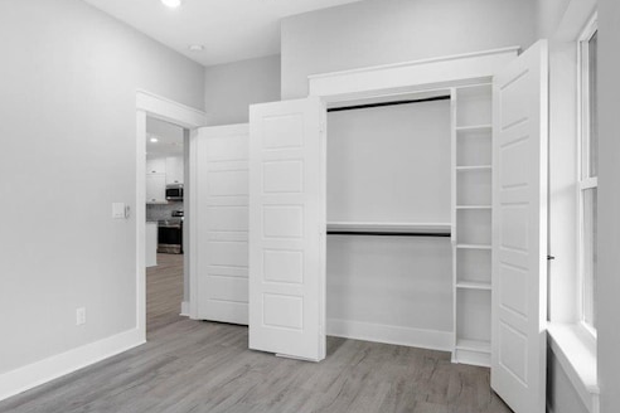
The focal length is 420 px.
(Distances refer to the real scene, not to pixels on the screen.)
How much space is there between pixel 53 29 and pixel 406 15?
2754 mm

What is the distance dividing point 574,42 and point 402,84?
129 centimetres

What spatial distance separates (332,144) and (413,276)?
151 centimetres

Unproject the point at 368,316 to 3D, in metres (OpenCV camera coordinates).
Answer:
(0.56, 1.07, 4.08)

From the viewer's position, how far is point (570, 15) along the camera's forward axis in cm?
217

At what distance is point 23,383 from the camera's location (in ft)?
9.06

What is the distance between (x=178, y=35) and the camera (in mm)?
4145

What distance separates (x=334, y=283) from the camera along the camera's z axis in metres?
4.22

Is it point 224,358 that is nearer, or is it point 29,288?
point 29,288

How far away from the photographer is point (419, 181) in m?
3.98

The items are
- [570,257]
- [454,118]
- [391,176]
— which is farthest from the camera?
[391,176]

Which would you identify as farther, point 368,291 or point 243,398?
point 368,291

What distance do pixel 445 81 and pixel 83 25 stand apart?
294cm

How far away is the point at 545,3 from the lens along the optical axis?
9.15ft

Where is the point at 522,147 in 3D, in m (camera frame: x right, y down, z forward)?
(1.24, -0.34, 2.60)

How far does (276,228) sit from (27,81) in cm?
216

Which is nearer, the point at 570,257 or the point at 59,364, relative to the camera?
the point at 570,257

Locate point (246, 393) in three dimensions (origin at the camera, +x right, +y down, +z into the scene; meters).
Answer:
(-0.44, 1.28, 2.82)

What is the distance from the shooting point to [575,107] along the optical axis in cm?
241

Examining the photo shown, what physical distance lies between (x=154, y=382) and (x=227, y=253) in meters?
1.89

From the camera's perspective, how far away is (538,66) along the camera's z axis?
2437mm

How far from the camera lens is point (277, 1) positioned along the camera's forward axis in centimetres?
358

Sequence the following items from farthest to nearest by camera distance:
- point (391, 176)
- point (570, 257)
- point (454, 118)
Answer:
point (391, 176) > point (454, 118) > point (570, 257)
